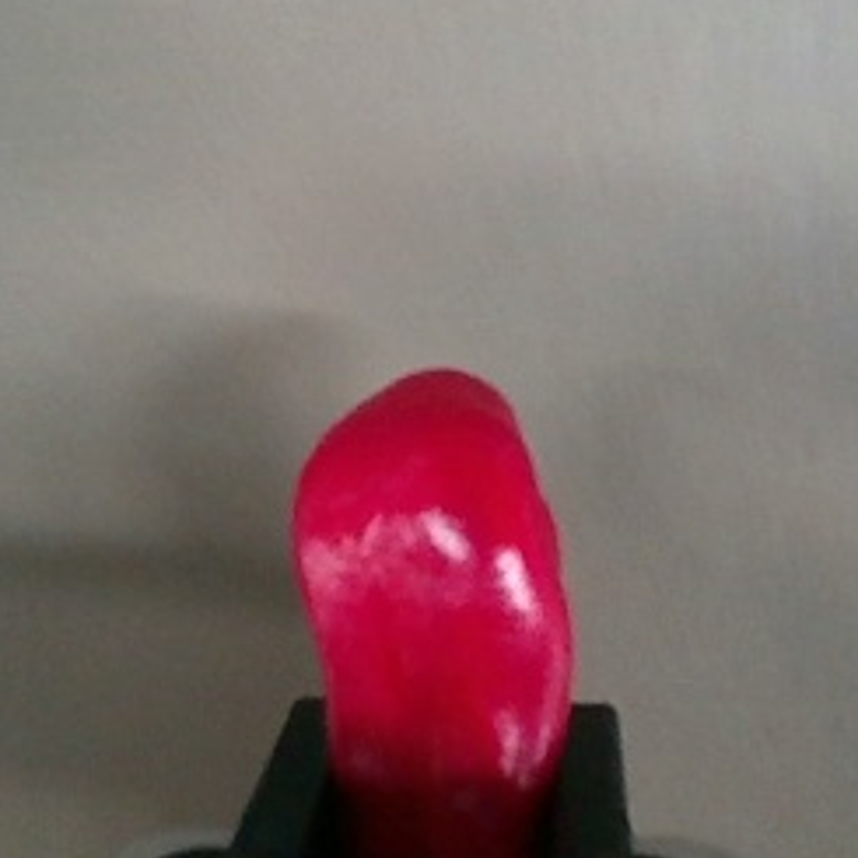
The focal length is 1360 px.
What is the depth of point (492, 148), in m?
0.183
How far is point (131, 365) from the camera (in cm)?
18.2
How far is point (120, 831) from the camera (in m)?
0.194
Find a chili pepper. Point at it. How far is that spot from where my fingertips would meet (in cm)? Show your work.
Where the fingertips would meet: at (451, 836), depth ≈ 16.4 cm
Chili pepper: at (429, 642), depth ≈ 13.0 cm
Forward = object depth − fingertip depth = 13.0 − 16.4 = -3.4 cm
Right of the fingertips ≈ 0.0 cm
Down from the fingertips ≈ -3.2 cm
Distance = √(forward² + right² + down²) = √((-3.4)² + 0.0² + (-3.2)²) = 4.7 cm
